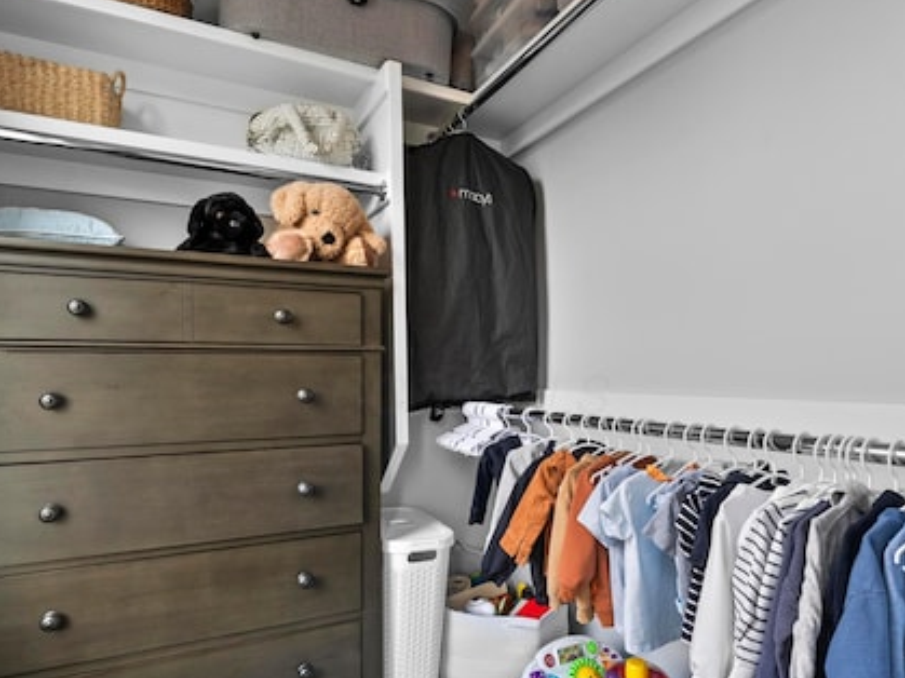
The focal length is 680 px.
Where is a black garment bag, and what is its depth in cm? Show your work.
Position in the image: (469, 275)
Edge pixels: (465, 132), (474, 398)
Size in pixels = √((474 − 465)² + (398 − 132)²) = 266 px
Actual size ≈ 80.8 cm
Depth = focal length × actual size ÷ size in pixels = 680 × 80.8 ÷ 266 = 206.6 cm
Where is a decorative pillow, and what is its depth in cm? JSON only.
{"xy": [39, 225], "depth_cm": 154.3}
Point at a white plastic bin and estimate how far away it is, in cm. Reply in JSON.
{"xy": [413, 612], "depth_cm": 184.5}
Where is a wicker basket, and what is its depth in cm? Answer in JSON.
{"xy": [35, 85], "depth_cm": 159.2}
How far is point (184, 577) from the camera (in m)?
1.567
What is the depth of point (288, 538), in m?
1.674
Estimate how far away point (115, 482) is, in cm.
149.9
